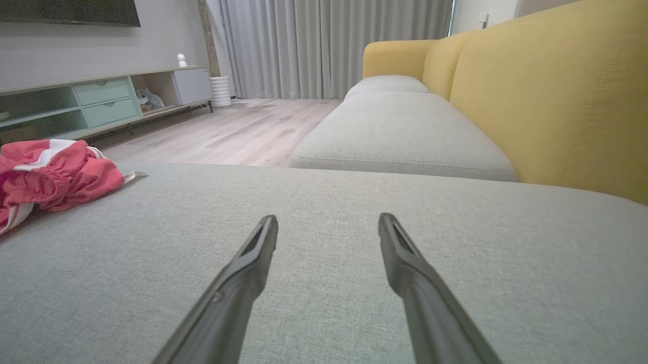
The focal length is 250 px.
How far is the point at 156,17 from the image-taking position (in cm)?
241.7

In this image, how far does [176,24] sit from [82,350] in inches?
139.24

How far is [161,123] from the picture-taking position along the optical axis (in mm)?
2498

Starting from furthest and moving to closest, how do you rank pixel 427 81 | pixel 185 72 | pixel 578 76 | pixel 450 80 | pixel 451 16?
pixel 451 16 → pixel 185 72 → pixel 427 81 → pixel 450 80 → pixel 578 76

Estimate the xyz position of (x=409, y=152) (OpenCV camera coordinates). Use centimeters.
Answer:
(20.5, -11.9, 59.7)

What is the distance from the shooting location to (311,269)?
0.229 m

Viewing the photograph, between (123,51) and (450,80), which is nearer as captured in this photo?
(450,80)

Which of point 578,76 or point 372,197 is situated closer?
point 372,197

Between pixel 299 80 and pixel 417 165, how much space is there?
342.4 centimetres

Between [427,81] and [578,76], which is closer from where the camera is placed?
[578,76]

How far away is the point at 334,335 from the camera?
0.179m

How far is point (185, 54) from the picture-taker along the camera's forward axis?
283.1 centimetres

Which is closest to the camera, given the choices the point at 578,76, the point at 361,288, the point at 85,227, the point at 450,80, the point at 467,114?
the point at 361,288

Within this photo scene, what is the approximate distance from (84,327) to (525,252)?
1.312 ft

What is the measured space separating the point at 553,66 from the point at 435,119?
1.071 ft

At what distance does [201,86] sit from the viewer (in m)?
2.657

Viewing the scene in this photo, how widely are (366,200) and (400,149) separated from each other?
0.331m

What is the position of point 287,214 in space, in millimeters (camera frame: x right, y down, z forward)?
(-45, 15, 305)

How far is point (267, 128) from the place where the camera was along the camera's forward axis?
2206mm

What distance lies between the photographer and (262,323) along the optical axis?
0.621 feet

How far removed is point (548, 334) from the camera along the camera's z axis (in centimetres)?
17.3

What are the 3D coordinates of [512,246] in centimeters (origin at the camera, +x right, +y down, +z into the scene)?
(19.3, 4.6, 25.1)

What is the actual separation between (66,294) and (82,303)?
0.026 metres
